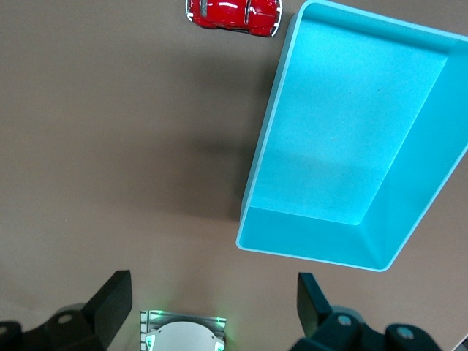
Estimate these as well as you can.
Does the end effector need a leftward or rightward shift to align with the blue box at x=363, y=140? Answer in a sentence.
Relative to the gripper, the blue box is on the right.
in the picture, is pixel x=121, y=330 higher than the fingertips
No.
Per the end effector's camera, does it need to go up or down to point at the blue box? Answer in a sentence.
To point right at the blue box, the image-frame shift for the gripper is up.
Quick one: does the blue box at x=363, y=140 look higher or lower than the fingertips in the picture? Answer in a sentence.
In the picture, the blue box at x=363, y=140 appears higher than the fingertips.
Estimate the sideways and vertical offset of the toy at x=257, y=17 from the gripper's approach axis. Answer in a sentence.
The alignment correction needed for the toy at x=257, y=17 in gripper coordinates is 1.5 in right and 9.0 in up.
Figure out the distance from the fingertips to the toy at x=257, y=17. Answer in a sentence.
From the end effector fingertips to the toy at x=257, y=17 it is 12.1 in.
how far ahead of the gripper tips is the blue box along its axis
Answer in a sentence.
Counting only the direction the gripper points, the blue box is ahead of the jaw tips by 11.0 in.
